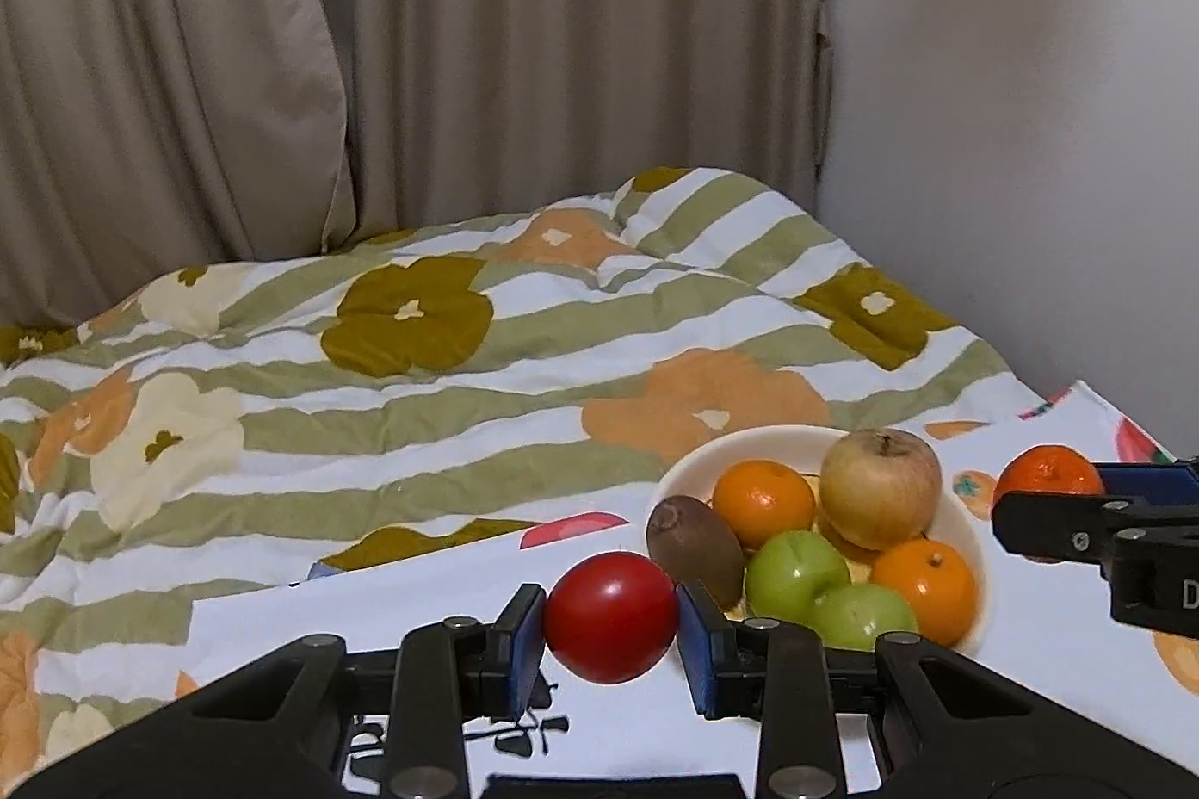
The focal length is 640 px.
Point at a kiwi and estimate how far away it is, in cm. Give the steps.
Position in the image: (694, 549)
Opposite edges: (649, 518), (744, 575)
Apparent size = √((744 − 649)² + (575 − 518)²) = 111 px
Physical size ≈ 5.6 cm
Distance from the camera = focal length × physical size ÷ apparent size = 640 × 5.6 ÷ 111 = 32.3 cm
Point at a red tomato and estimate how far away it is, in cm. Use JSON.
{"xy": [611, 616], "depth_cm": 13.7}
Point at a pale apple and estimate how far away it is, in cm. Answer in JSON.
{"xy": [880, 489], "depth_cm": 32.2}
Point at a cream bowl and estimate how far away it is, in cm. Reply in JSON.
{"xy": [969, 536], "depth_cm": 33.1}
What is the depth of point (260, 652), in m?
0.315
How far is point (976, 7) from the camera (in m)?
0.767
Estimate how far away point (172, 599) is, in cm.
55.8
